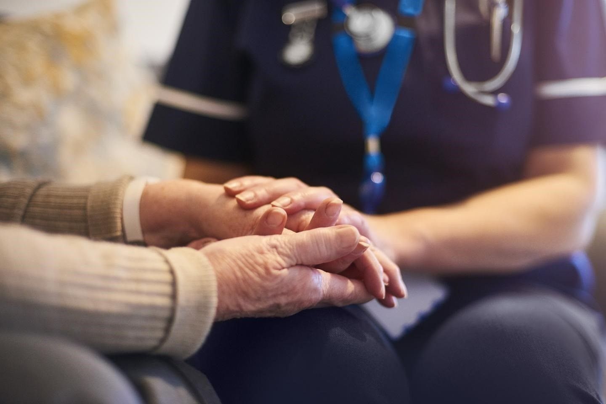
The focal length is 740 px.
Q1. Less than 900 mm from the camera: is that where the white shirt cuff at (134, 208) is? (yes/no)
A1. Yes

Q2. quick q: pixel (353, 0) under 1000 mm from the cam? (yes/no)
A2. Yes

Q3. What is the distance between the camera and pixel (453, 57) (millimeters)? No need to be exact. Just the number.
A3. 802

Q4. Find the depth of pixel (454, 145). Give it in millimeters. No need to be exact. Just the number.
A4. 803

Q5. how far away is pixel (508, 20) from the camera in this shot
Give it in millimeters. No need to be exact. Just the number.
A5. 809

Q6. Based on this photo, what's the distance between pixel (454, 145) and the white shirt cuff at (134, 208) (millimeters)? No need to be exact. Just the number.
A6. 352

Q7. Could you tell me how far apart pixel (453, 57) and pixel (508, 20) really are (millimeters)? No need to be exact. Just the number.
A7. 76

